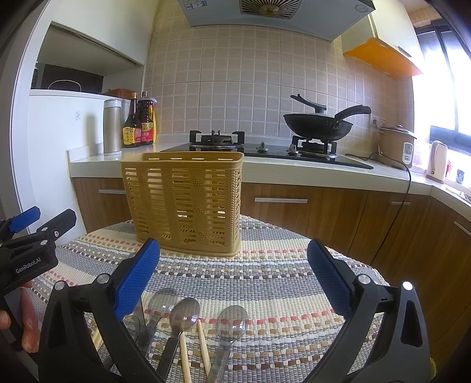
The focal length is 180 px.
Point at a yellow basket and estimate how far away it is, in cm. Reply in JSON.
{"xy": [185, 200], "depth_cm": 23.3}
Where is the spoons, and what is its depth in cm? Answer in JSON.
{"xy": [184, 311], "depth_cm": 16.9}
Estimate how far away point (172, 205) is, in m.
0.24
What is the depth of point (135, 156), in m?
0.27
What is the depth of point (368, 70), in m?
0.77
